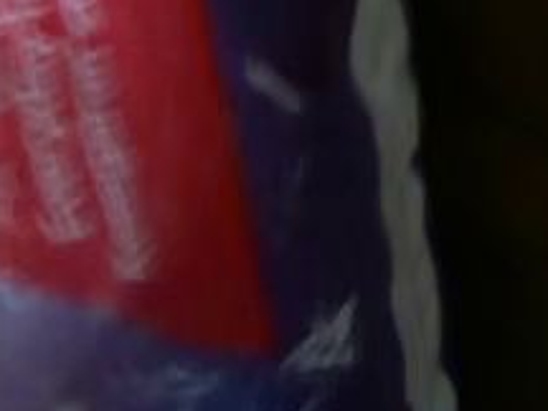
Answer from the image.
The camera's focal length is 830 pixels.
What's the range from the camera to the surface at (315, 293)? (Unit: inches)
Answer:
2.7 in
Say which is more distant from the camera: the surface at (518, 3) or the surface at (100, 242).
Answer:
the surface at (518, 3)
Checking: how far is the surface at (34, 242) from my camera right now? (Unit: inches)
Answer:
2.6 in
